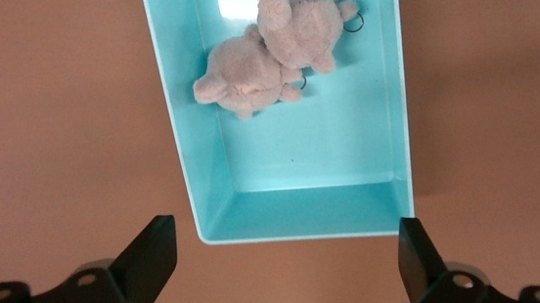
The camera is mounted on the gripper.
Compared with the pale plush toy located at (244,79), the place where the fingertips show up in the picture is lower.
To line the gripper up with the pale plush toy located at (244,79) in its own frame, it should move 6.2 cm left and 5.8 cm up.
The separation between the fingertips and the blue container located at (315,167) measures 34.1 cm.
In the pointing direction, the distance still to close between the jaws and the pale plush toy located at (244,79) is 24.8 cm.
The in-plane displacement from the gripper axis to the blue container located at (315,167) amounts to 1.5 cm right and 6.2 cm down.
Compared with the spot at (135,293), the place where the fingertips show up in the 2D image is higher.
